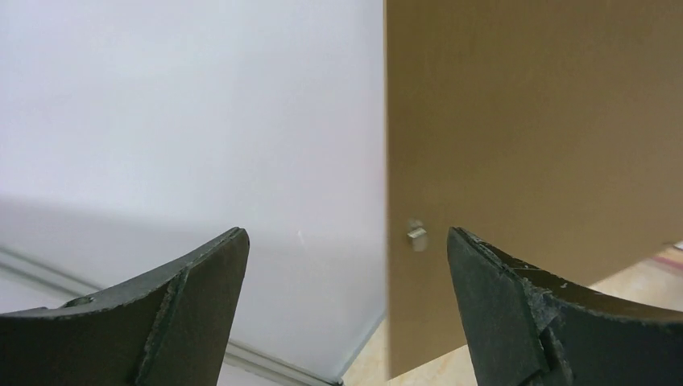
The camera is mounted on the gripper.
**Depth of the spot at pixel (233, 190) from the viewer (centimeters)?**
Approx. 61.7 cm.

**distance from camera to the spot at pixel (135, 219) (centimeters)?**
Approx. 58.2 cm.

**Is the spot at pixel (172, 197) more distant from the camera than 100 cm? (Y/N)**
N.

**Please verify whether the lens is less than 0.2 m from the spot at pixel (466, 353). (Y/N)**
N.

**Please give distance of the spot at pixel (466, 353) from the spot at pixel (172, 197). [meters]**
Approx. 0.547 m.

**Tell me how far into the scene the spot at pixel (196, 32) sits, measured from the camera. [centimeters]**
Approx. 55.4 cm.

